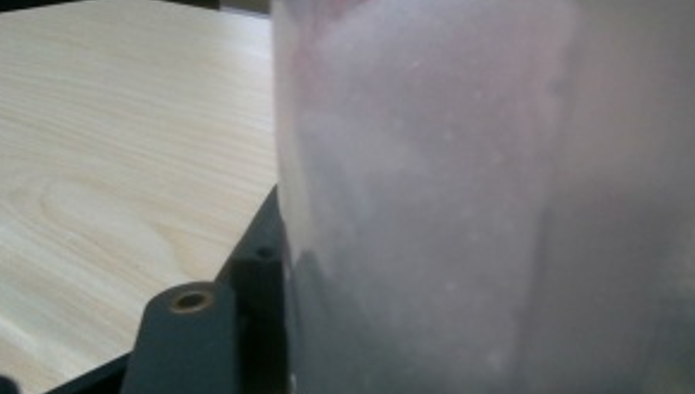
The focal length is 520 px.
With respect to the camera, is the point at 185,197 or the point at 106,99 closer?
the point at 185,197

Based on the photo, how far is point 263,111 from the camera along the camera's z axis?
351 millimetres

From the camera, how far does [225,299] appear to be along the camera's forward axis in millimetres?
74

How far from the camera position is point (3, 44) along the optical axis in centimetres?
46.9

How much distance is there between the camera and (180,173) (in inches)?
10.88

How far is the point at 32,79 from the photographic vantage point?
15.53 inches

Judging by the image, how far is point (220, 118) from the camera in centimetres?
33.9

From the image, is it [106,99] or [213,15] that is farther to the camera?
[213,15]

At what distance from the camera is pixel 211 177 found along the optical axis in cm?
27.1

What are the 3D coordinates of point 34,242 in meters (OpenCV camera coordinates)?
(-0.128, 0.018, 0.225)

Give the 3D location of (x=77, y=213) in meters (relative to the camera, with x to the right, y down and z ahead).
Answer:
(-0.119, 0.007, 0.242)

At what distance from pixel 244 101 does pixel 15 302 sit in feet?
0.671

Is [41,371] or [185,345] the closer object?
[185,345]

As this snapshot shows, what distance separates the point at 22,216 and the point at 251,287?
208mm

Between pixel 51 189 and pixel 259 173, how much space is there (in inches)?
3.85

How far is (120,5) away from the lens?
61.2 centimetres

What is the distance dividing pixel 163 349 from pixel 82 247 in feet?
0.589

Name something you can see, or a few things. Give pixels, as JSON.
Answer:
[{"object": "pouch", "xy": [486, 185]}]
